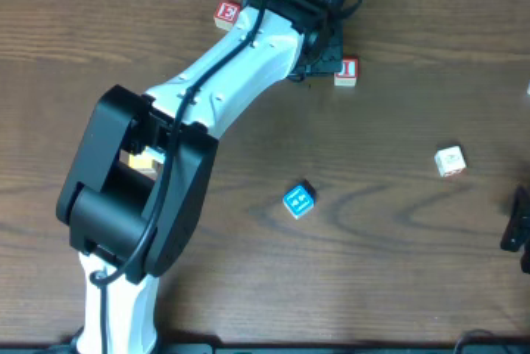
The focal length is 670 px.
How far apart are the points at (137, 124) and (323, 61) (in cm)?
34.9
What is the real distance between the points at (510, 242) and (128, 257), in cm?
43.5
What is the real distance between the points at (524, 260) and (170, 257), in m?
0.411
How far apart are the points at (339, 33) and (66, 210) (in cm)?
42.0
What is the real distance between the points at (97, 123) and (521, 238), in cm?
48.3
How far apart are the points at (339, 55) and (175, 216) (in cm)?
39.1
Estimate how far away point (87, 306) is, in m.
0.602
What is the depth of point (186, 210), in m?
0.501
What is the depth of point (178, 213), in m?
0.486
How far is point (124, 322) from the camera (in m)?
0.594
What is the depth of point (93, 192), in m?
0.502
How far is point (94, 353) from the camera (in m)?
0.650
